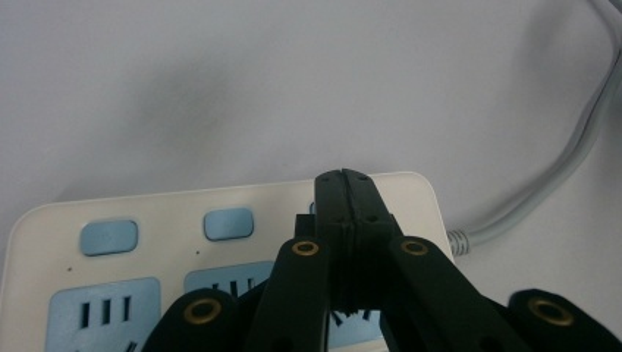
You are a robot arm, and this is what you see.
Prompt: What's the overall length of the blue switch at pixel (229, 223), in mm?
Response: 19 millimetres

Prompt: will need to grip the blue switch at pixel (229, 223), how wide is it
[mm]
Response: 12 millimetres

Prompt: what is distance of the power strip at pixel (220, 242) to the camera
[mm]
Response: 124 millimetres

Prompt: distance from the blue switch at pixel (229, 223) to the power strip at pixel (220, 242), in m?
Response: 0.008 metres

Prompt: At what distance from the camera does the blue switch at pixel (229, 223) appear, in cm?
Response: 12.6 centimetres

